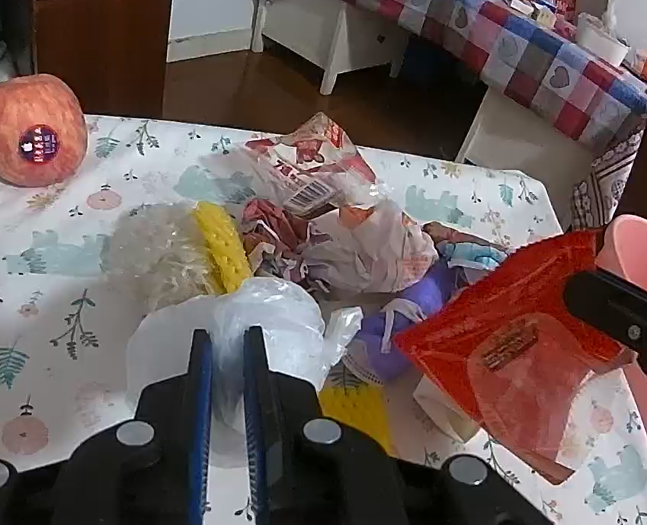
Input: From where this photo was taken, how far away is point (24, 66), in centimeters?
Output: Somewhere near 45.8 centimeters.
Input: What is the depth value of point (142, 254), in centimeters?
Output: Around 23.6 centimeters.
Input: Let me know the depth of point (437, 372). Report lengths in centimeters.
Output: 17.3 centimeters.
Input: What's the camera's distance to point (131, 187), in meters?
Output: Around 0.308 meters.
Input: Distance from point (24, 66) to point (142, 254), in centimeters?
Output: approx 42.2 centimeters
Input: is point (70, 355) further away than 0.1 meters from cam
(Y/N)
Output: Y
